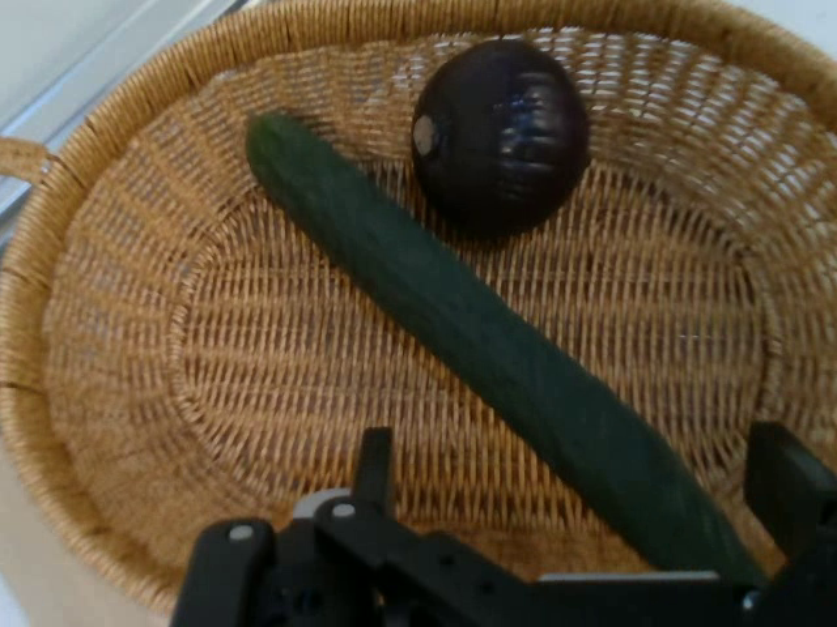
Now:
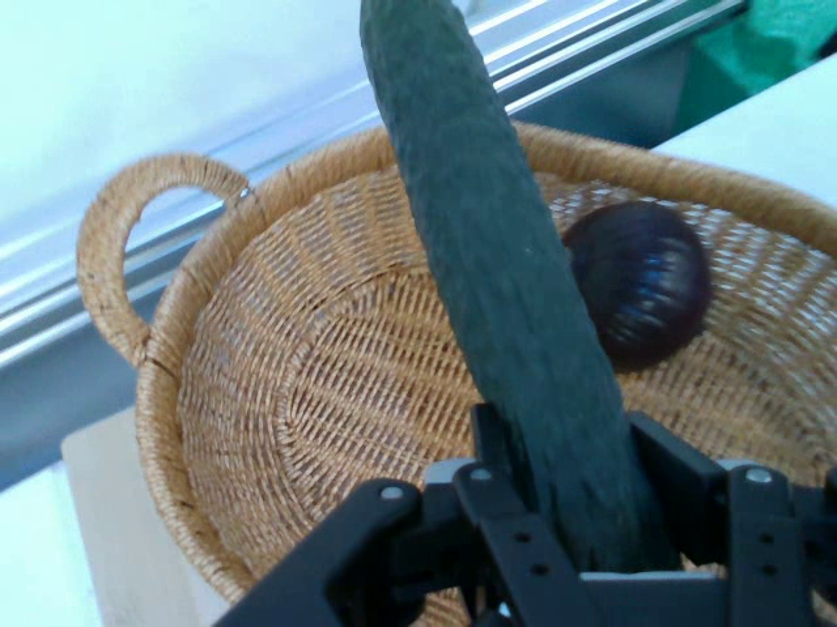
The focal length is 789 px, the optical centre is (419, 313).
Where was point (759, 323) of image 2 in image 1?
[641, 135]
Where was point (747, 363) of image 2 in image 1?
[641, 180]
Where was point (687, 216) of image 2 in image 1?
[538, 43]
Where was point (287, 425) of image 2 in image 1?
[189, 400]
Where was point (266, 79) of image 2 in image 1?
[35, 27]
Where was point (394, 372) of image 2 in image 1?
[287, 307]
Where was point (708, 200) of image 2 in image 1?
[553, 20]
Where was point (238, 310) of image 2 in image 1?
[90, 295]
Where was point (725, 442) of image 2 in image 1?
[644, 268]
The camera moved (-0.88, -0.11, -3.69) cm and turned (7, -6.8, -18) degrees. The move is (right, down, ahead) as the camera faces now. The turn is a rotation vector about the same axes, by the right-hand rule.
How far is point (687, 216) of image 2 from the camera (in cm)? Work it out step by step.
Same point in image 1: (538, 43)
Lens distortion: small
With the camera's turn undone = (538, 43) rotated by (-7, 6.8, 18) degrees = (693, 203)
Parallax in y = 203 - 216 = -13 px
Pixels from centre = 203 - 313 = -110 px
Depth = (focal length · move down - pixels from centre · move ahead) / parallax = (789 · (-0.11) - (-110) · (-3.69)) / (-13) = (-86.79 - 405.9) / (-13) = -492.69 / (-13) = 37.9 cm
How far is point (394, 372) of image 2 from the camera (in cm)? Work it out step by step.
Same point in image 1: (287, 307)
Lens distortion: small
With the camera's turn undone = (287, 307) rotated by (-7, 6.8, 18) degrees = (373, 376)
Parallax in x = 373 - 394 = -21 px
Pixels from centre = 373 - 419 = -46 px
Depth = (focal length · move right - pixels from centre · move ahead) / parallax = (789 · (-0.88) - (-46) · (-3.69)) / (-21) = (-694.32 - 169.74) / (-21) = -864.06 / (-21) = 41.1 cm
